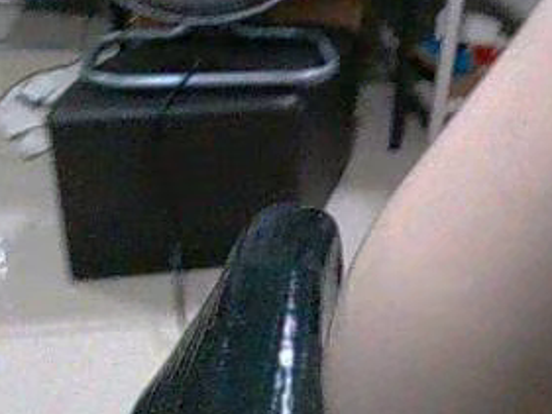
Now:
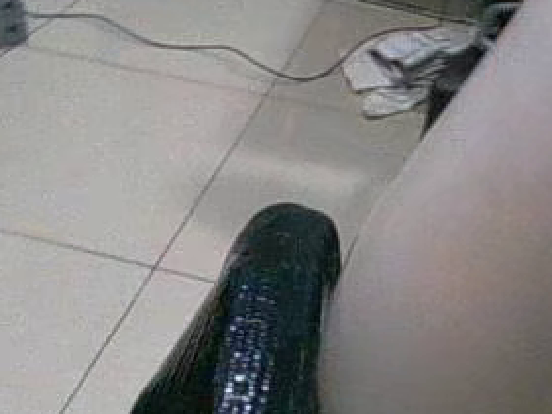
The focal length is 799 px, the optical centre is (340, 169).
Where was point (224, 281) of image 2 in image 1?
on the gripper
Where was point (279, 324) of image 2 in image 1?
on the gripper
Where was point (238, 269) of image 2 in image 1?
on the gripper
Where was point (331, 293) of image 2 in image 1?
on the gripper
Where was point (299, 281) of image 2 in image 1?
on the gripper
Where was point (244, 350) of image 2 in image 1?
on the gripper
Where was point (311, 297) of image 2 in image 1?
on the gripper
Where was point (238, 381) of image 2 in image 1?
on the gripper
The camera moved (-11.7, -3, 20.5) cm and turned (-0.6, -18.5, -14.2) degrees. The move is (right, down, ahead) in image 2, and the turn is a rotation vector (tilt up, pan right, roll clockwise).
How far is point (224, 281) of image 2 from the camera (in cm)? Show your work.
Match in image 1: it moves with the camera, so can't triangulate
Depth by eye ~ 7.0 cm
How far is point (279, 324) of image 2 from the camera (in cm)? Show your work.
Match in image 1: it moves with the camera, so can't triangulate
Depth by eye ~ 6.3 cm
